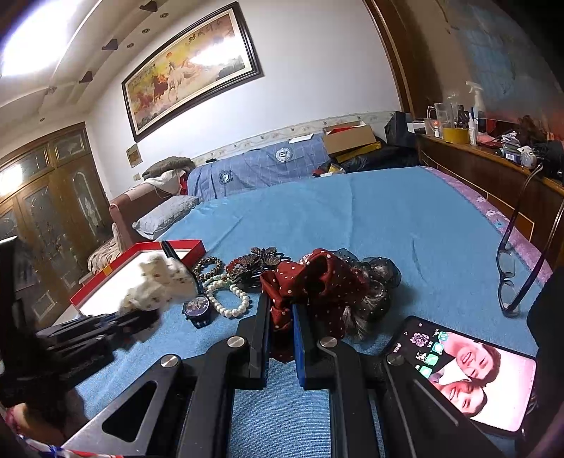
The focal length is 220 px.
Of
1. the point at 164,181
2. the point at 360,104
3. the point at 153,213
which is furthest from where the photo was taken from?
the point at 164,181

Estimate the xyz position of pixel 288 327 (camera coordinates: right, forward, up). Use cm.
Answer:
(0.5, 10.0, -4.1)

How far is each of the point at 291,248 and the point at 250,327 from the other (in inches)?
11.01

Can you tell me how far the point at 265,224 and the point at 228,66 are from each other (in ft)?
6.518

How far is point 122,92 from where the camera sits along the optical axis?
6.014ft

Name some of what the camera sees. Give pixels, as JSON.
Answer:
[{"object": "lit screen", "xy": [469, 373]}]

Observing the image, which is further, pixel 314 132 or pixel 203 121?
pixel 203 121

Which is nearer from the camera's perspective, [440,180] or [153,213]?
[440,180]

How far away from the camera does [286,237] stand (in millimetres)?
402

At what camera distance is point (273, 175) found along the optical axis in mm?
1689

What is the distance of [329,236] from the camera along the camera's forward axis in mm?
363

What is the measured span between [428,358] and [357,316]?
78 mm

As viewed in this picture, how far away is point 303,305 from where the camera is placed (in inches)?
3.97

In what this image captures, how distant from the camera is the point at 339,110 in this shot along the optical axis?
1.532 metres

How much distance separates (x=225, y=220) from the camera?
22.86 inches

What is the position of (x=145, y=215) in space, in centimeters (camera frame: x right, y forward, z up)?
(-117.7, 166.1, 25.3)

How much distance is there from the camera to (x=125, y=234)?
157.6cm

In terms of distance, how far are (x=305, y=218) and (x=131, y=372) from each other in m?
0.419
